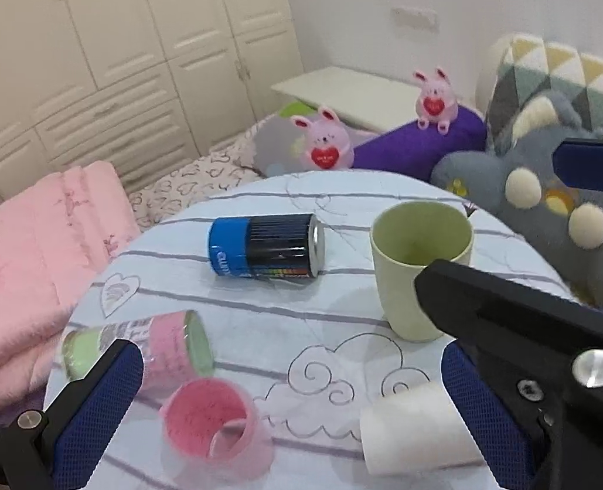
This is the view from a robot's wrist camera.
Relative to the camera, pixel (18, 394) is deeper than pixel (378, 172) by one hundred forty-two millimetres.
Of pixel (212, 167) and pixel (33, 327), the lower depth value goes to pixel (33, 327).
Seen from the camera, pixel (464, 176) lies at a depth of seven hundred seventy-four millimetres.
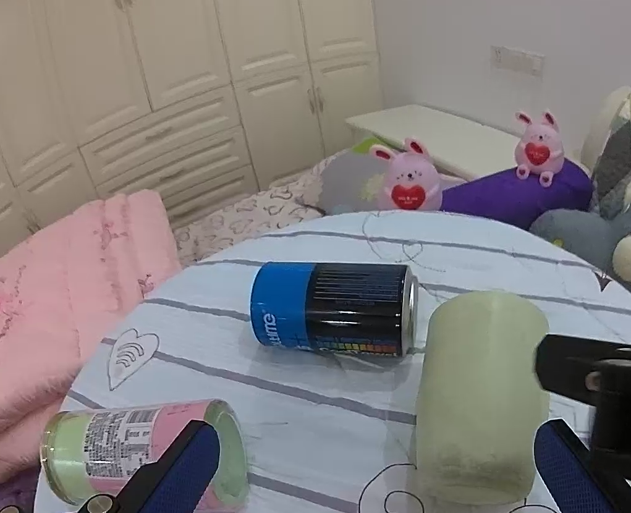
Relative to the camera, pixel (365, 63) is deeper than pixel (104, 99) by three hundred ninety-eight millimetres.
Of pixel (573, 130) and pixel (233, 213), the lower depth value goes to pixel (573, 130).
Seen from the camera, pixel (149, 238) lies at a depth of one thousand sixty-six millimetres.
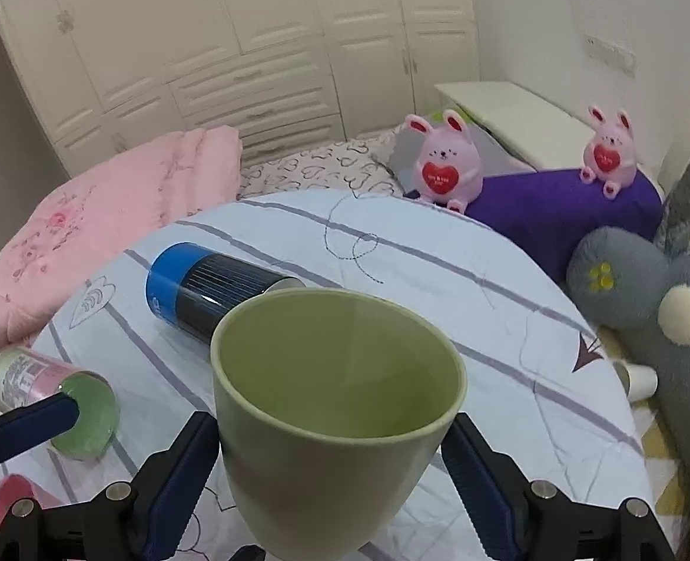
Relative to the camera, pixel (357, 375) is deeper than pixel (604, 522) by eighty-two millimetres.
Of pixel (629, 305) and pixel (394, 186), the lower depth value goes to pixel (629, 305).
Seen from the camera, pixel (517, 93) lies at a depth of one thousand two hundred thirty-six millimetres.
